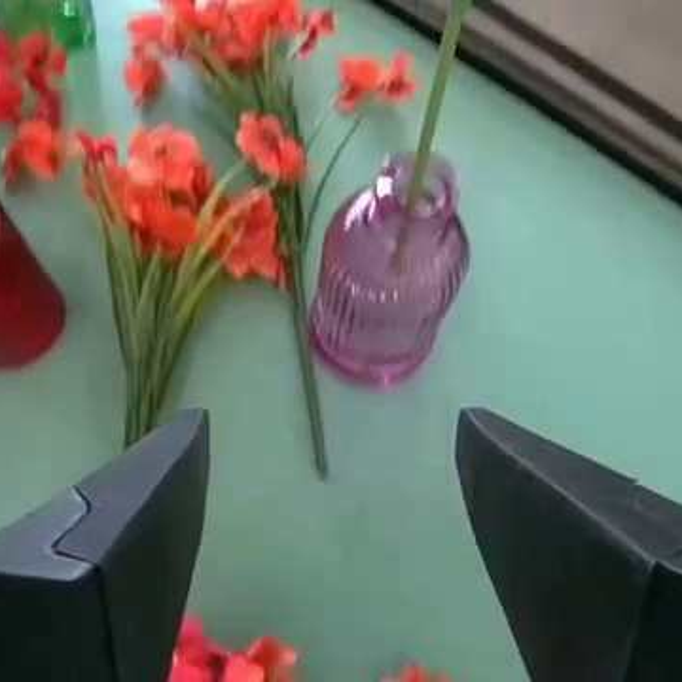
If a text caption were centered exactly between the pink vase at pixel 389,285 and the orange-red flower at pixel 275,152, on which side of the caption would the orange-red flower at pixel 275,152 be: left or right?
left
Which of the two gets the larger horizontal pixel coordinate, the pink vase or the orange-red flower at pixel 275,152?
the pink vase
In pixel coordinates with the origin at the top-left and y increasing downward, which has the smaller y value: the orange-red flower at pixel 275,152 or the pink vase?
the orange-red flower
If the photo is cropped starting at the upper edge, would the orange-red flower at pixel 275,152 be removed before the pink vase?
yes
